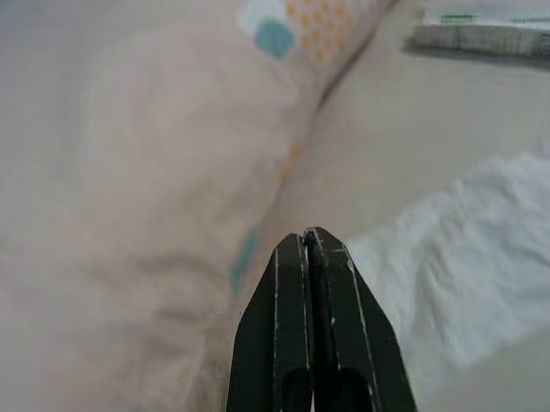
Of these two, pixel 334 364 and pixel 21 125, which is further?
pixel 21 125

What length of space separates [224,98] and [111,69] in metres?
0.055

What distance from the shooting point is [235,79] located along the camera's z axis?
0.207 metres

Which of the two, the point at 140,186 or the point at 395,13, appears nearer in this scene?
the point at 140,186

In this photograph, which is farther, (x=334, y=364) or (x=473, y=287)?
(x=473, y=287)

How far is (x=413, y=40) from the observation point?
34.1 centimetres

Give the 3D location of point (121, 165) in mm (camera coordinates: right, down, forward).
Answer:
(-63, -16, 166)

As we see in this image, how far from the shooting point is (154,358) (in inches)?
5.76

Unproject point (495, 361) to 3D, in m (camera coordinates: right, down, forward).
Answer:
(0.102, 0.072, 0.187)

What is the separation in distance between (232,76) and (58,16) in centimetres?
12.5

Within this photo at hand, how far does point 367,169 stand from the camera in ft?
0.888

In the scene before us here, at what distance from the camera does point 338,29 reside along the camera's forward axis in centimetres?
25.9

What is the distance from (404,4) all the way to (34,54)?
0.315 m

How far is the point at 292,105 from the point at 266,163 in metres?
0.042

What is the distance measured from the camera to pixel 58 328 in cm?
13.5

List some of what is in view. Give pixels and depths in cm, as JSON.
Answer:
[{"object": "pink pillow", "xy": [104, 164], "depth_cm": 16.5}, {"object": "larger tissue", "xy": [481, 254], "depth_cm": 21.5}]

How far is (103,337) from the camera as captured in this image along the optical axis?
13.9cm

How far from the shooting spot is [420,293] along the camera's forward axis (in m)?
0.211
